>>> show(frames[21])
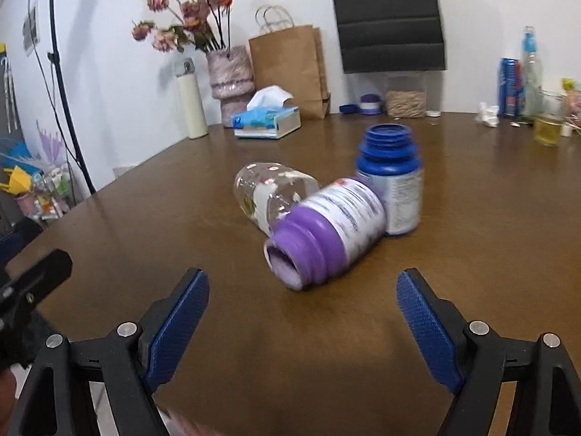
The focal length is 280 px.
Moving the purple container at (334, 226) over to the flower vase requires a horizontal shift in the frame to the left.
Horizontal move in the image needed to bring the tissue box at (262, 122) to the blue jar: right.
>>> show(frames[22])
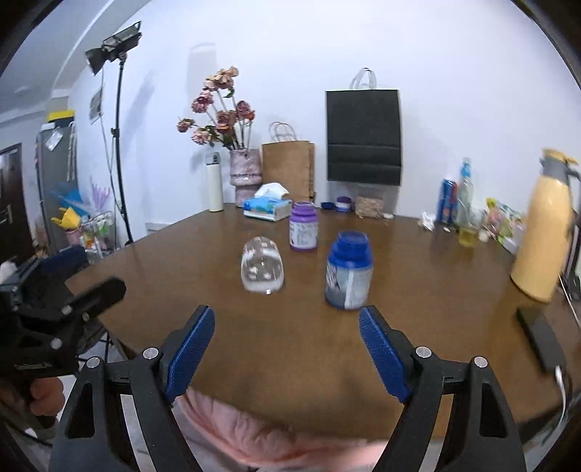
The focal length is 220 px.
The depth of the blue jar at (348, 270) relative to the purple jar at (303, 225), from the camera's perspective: closer.
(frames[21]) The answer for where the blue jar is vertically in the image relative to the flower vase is down.
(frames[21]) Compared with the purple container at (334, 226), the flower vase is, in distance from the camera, farther.
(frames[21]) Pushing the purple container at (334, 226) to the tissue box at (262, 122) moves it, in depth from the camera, farther
